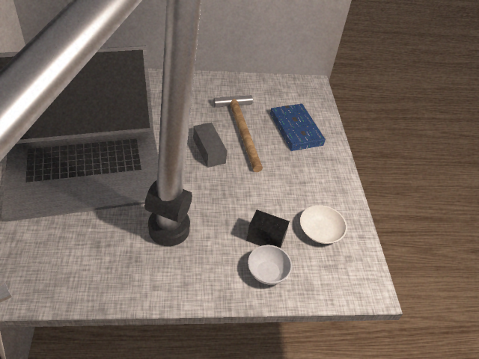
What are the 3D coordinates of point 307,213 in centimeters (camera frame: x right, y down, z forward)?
(15.7, 7.9, 111.0)

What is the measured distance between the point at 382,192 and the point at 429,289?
47.2 centimetres

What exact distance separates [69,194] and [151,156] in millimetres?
218

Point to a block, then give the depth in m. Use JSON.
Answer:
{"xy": [209, 144], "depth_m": 1.199}

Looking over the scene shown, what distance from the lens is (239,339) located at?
1551 millimetres

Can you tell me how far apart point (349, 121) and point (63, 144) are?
60.70 inches

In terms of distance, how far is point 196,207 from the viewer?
1116 mm

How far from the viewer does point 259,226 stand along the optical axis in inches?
40.22

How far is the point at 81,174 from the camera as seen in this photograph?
3.720 ft

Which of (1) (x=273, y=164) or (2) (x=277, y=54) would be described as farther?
(2) (x=277, y=54)

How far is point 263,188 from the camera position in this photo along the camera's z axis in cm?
117.6

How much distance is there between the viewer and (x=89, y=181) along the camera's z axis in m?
1.124

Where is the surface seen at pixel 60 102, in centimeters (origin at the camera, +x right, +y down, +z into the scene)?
(-43.8, -18.8, 117.3)

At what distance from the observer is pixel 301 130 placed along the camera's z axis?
130.1 centimetres

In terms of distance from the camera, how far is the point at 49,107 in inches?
46.09

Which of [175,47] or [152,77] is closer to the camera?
[175,47]

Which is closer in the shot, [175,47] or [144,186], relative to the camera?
[175,47]

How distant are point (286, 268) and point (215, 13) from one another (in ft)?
2.484
